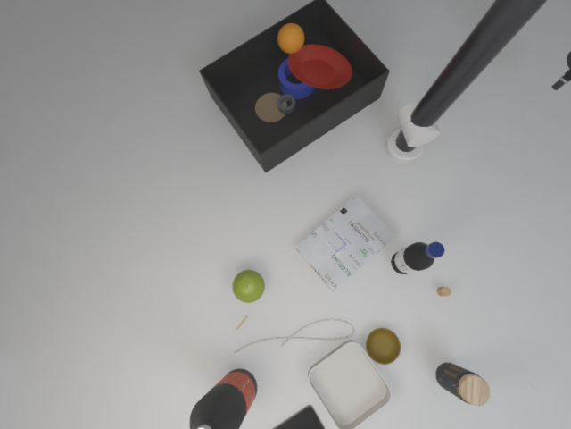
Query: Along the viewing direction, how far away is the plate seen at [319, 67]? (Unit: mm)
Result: 956 mm.
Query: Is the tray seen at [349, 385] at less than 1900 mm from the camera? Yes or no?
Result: Yes.
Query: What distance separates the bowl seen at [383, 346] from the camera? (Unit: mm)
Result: 819 mm.
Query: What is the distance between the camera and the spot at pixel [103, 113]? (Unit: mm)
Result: 1027 mm.
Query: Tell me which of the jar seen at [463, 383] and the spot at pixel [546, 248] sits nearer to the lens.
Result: The jar seen at [463, 383].
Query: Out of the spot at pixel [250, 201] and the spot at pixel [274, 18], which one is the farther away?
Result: The spot at pixel [274, 18].
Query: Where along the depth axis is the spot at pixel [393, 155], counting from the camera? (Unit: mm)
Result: 910 mm.
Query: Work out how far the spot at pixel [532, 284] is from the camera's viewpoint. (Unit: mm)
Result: 837 mm.
